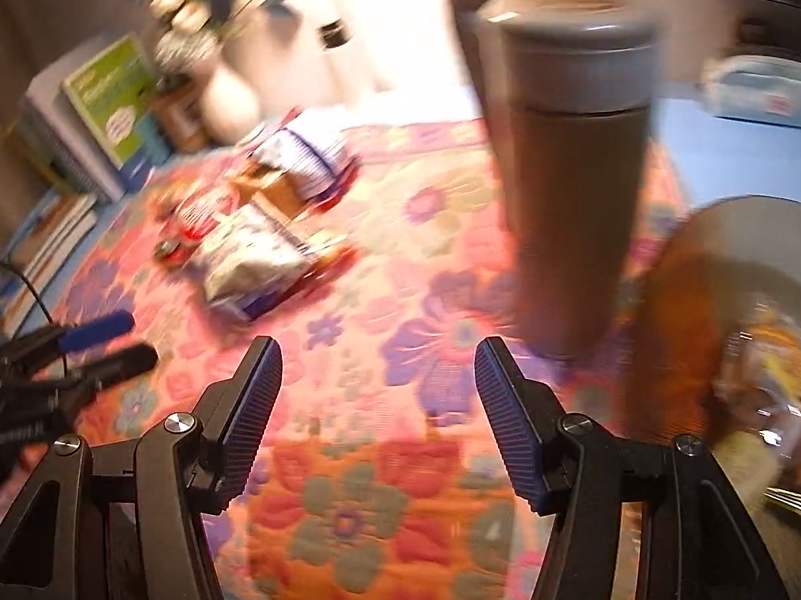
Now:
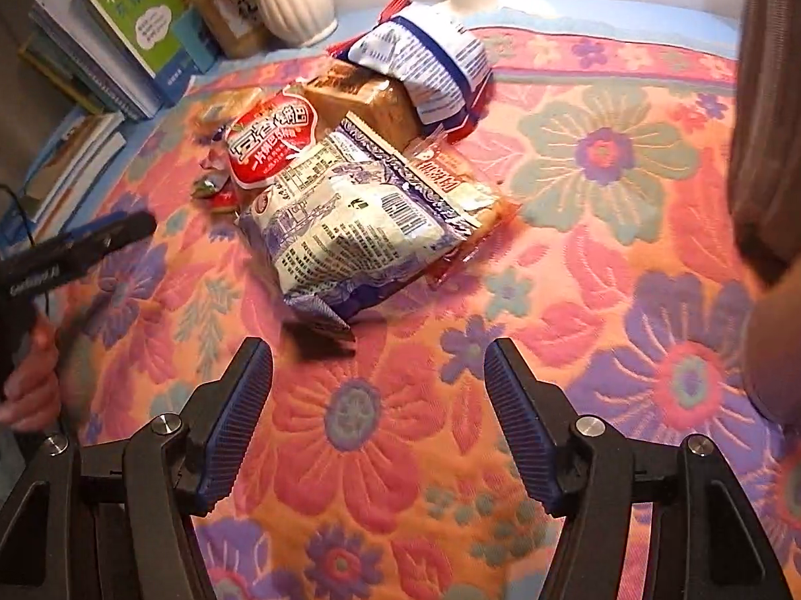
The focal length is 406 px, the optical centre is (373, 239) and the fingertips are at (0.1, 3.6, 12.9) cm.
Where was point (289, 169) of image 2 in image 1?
[216, 229]
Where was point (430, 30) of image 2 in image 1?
[306, 136]
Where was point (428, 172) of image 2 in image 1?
[302, 226]
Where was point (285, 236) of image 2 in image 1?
[211, 266]
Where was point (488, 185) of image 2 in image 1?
[342, 233]
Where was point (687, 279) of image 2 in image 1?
[469, 273]
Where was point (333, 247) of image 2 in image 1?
[238, 270]
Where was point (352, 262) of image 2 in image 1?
[250, 279]
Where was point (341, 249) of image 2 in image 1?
[242, 270]
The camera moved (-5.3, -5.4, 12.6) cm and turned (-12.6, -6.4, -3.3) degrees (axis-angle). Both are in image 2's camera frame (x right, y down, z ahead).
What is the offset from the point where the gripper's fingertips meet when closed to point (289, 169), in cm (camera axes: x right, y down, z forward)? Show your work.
Same point in image 1: (216, 229)
Lens distortion: small
Corrected for the turn = (216, 229) rotated by (12.6, 6.4, 3.3) degrees = (266, 132)
Parallax in y = 132 − 169 = -37 px
Pixels from centre = 132 − 239 = -107 px
Depth = (focal length × move down − pixels from centre × move ahead) / parallax = (406 × (-5.4) − (-107) × 12.6) / (-37) = (-2192.4 − (-1348.2)) / (-37) = -844.2 / (-37) = 22.8 cm
Right of the camera = (x − centre x) × depth / focal length = (289 − 373) × 22.8 / 406 = -4.7 cm
Down from the camera = (y − centre y) × depth / focal length = (169 − 239) × 22.8 / 406 = -3.9 cm
Offset = (right, down, depth) − fingertips = (-4.7, -3.9, 22.8) − (0.1, 3.6, 12.9) = (-4.8, -7.5, 9.9) cm
Is that point where the fingertips would close? no
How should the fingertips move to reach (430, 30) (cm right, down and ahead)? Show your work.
Same point in image 1: (306, 136)
Lens distortion: too large to triangulate
Estimated depth ≈ 24.1 cm
Right of the camera ≈ 3.8 cm
Down from the camera ≈ -13.8 cm
Offset = (right, down, depth) − fingertips = (3.8, -13.8, 24.1) − (0.1, 3.6, 12.9) = (3.7, -17.4, 11.2) cm
Is that point where the fingertips would close? no
